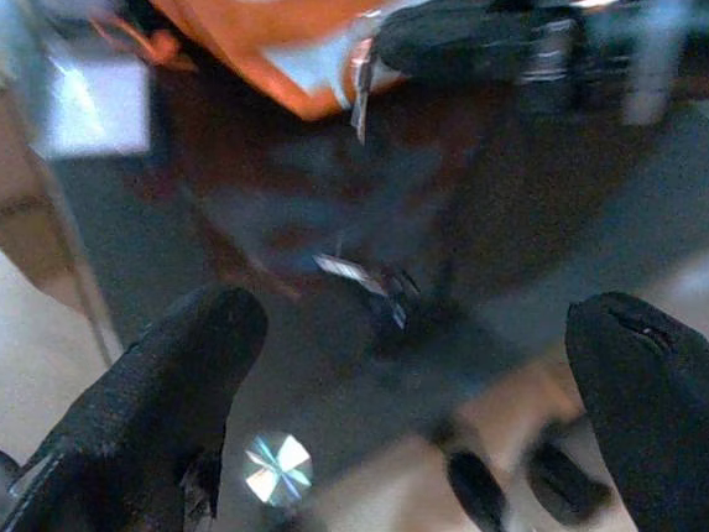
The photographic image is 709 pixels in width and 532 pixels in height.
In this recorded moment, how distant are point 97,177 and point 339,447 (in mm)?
204

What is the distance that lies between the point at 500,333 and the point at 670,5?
165mm

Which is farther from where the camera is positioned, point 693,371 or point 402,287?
point 402,287

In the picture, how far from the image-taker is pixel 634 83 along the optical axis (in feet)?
0.55

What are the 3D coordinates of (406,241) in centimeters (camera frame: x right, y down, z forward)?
(3.0, -1.3, 28.9)

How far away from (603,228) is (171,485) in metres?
0.30

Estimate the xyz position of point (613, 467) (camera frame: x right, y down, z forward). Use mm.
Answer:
(42, 33, 80)

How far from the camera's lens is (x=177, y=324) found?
0.259 ft

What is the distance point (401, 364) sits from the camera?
0.837 ft

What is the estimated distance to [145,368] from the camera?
0.07 m

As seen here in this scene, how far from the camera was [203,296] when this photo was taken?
0.290ft

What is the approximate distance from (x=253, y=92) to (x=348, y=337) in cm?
18.1

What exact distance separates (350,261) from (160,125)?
0.15m

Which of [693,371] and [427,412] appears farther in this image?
[427,412]

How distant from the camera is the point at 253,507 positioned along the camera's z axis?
216 millimetres

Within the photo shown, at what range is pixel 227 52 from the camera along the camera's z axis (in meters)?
0.30

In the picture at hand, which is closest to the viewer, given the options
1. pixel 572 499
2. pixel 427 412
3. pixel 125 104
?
pixel 427 412

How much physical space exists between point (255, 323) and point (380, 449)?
0.16 m

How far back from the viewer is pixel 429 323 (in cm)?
26.7

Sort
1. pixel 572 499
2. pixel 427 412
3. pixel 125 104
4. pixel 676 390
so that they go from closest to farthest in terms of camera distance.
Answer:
pixel 676 390 → pixel 427 412 → pixel 125 104 → pixel 572 499

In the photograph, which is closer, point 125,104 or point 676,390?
point 676,390

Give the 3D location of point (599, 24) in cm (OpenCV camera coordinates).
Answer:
(8.1, -8.0, 16.4)

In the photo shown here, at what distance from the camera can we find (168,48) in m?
0.34
